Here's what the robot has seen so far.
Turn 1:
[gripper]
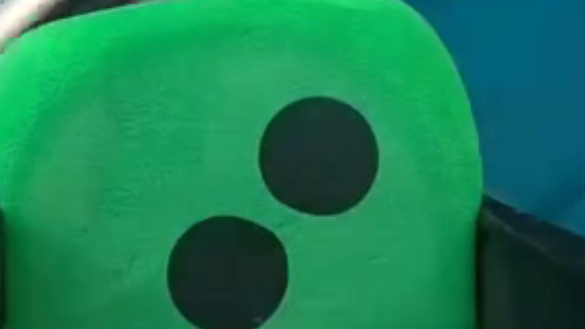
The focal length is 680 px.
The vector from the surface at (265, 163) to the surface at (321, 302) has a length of 2 cm.
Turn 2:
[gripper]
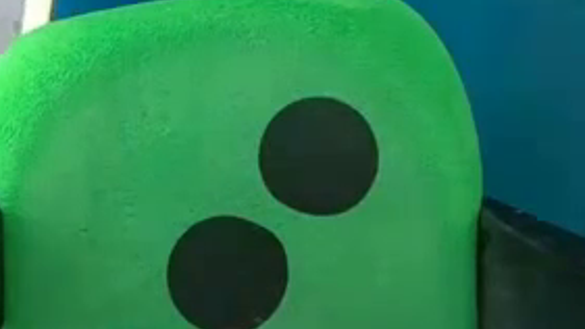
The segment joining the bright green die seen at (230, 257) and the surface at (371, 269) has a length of 2 cm.
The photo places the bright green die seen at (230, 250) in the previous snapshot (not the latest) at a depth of 10 cm.
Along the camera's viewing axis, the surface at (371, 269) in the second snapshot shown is 10 cm out.
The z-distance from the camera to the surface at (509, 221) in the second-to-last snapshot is 10 cm.
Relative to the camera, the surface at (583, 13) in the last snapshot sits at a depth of 22 cm.
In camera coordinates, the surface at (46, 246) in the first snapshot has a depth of 10 cm.
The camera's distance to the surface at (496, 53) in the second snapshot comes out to 22 cm.
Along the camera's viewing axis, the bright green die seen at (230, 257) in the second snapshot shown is 10 cm out.
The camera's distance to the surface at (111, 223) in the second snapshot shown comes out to 10 cm.
